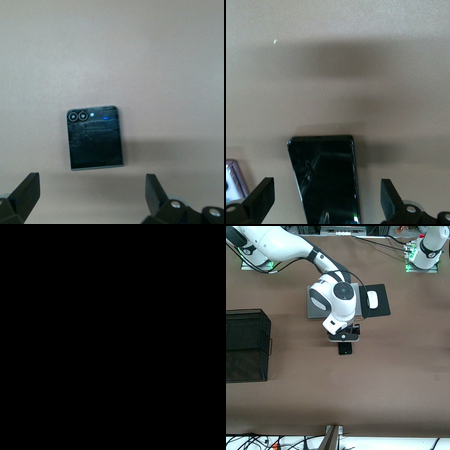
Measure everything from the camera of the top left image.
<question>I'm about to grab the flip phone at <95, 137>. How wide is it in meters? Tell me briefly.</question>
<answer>I'd put it at 0.071 meters.</answer>
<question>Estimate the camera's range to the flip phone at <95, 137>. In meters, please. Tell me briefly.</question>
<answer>Close to 0.242 meters.</answer>
